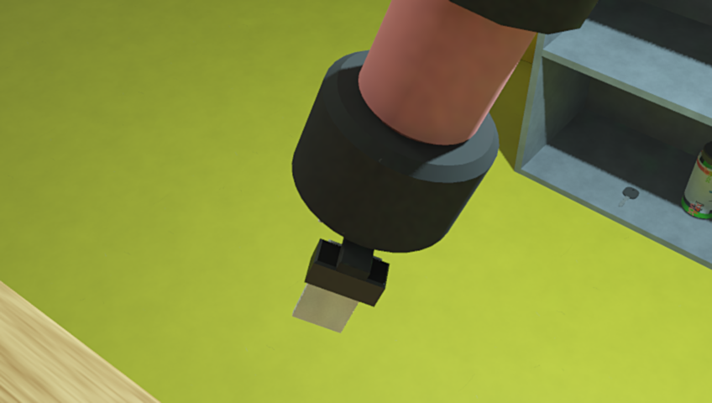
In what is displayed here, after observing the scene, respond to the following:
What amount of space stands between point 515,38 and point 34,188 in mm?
1417

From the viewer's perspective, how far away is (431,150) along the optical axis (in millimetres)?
287

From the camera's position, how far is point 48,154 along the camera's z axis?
157.9cm

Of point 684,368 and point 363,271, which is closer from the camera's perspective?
point 363,271

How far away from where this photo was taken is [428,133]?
28.1cm

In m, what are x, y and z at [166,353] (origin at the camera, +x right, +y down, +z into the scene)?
(-0.294, 0.235, 1.241)

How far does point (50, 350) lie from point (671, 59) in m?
1.133

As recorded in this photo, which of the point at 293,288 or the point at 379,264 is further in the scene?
the point at 293,288

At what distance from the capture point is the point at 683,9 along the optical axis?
139.3 centimetres

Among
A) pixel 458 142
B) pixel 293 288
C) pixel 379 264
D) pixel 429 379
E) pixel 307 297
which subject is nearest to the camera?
pixel 458 142

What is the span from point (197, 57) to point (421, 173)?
1.613 metres

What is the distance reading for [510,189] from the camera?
149.7 centimetres

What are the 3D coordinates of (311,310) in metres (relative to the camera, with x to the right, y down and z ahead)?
(-0.020, 0.047, 0.347)

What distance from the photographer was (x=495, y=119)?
1645 millimetres

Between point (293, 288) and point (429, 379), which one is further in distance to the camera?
point (293, 288)

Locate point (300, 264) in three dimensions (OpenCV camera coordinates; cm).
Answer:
(-9.6, 10.7, 136.9)

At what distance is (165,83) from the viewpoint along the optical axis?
68.70 inches

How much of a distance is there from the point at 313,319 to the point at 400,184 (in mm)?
96

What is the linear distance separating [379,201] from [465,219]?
3.829ft

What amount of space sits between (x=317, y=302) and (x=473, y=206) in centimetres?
114.7

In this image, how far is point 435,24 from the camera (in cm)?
25.4

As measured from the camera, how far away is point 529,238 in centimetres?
140.6

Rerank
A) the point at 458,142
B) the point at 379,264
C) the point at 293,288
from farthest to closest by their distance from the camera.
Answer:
1. the point at 293,288
2. the point at 379,264
3. the point at 458,142
